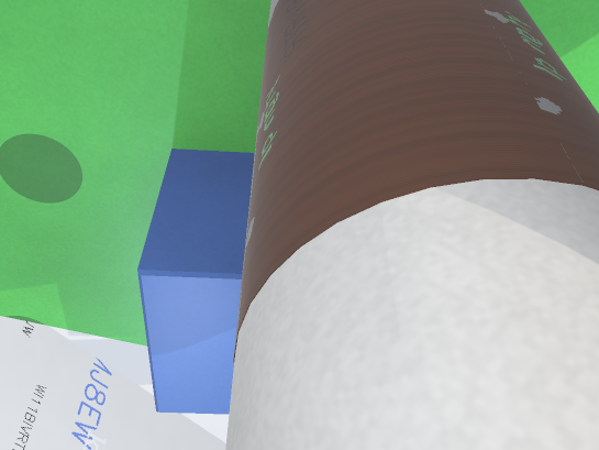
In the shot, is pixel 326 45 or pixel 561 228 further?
pixel 326 45

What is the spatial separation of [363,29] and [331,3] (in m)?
0.013

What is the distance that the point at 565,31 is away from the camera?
12.8 centimetres

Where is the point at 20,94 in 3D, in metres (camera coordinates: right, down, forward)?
(-0.057, -0.027, 0.137)

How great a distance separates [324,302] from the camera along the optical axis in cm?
4.6

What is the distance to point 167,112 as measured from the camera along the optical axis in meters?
0.139

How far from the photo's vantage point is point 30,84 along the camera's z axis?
0.444 feet

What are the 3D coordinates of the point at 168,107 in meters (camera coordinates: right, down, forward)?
(-0.027, -0.024, 0.138)

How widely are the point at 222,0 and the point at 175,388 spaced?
7.6cm

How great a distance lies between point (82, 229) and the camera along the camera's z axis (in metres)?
0.159

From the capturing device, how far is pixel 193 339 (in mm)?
124

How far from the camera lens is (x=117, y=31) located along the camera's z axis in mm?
128

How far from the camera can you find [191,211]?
0.127m

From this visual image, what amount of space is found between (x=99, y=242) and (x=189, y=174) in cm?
3.9

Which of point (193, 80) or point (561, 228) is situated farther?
point (193, 80)
